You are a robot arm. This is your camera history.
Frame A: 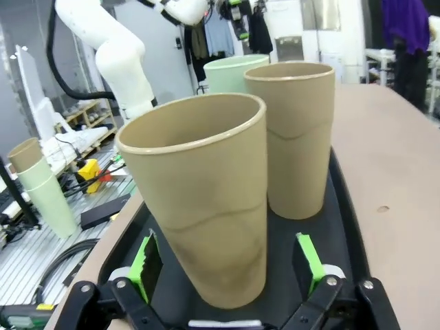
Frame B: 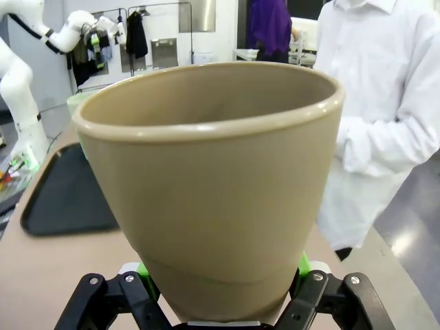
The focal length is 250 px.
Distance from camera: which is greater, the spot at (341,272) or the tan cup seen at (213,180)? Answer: the spot at (341,272)
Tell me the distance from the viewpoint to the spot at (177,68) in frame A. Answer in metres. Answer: 3.859m
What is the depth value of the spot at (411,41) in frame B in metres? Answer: 0.343m
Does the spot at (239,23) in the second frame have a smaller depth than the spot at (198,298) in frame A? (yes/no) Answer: no
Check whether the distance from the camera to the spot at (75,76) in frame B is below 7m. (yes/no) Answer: yes
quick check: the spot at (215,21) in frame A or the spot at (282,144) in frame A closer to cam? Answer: the spot at (282,144) in frame A
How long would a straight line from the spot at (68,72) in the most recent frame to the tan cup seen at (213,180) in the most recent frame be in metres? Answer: 4.481m
